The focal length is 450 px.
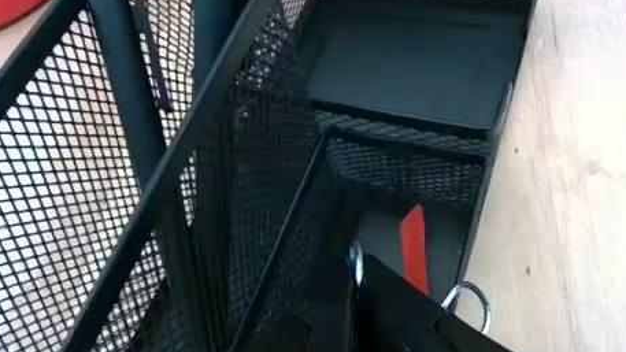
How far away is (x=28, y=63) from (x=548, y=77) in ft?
0.593

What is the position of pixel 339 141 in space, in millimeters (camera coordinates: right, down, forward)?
(9, -12, 153)

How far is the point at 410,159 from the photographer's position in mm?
149

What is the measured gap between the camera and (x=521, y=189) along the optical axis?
0.531 ft

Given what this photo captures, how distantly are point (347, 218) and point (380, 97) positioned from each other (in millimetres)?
58

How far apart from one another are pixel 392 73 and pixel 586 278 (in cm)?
11.0

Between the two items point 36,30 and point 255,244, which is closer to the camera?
point 36,30

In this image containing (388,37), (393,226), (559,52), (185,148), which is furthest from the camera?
(388,37)

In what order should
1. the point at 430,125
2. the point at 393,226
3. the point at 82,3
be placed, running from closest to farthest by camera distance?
the point at 82,3 → the point at 430,125 → the point at 393,226

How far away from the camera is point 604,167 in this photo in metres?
0.159

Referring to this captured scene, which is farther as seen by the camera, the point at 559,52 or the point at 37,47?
the point at 559,52

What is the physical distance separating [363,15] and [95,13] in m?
0.138

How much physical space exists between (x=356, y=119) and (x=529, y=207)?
70 millimetres

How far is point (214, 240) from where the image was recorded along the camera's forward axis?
0.365 feet

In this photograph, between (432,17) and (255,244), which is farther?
(432,17)

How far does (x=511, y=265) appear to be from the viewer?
0.489 ft

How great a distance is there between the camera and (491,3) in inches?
8.03

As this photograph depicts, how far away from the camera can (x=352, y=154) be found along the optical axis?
0.517 ft

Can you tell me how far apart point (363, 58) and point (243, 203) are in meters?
0.115

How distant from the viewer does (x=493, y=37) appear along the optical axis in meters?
0.196

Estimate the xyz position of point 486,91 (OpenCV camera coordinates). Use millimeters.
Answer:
(70, -34, 183)

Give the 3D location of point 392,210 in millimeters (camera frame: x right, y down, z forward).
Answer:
(29, 13, 165)

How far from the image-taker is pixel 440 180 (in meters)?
0.152
